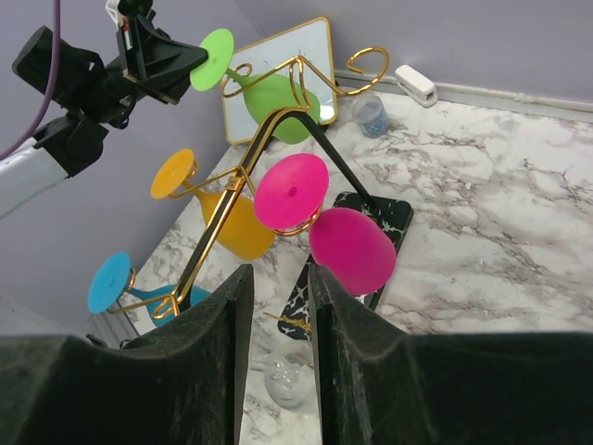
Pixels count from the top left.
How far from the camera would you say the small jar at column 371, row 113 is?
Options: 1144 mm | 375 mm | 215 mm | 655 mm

655 mm

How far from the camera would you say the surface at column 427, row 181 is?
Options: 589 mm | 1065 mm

589 mm

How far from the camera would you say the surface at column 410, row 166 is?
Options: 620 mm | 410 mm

620 mm

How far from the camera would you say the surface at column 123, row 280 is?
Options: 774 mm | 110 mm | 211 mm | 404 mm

404 mm

